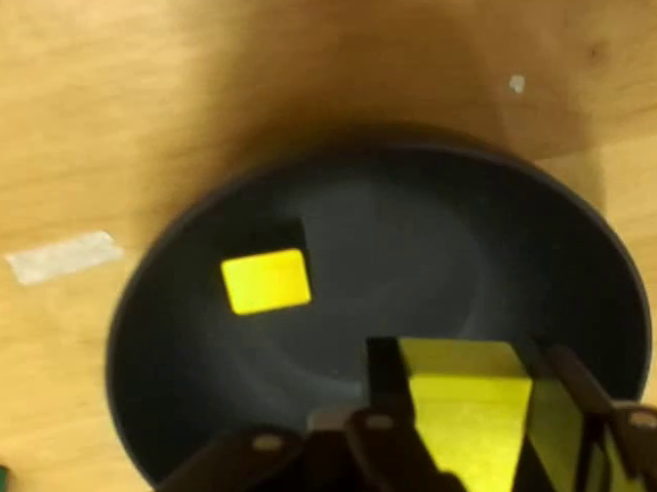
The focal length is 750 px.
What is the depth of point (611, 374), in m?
0.250
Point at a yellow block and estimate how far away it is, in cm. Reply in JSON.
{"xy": [268, 285], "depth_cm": 25.9}
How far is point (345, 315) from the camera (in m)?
0.295
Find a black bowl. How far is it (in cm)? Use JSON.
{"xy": [458, 249], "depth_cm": 28.0}
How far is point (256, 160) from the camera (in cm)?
26.1
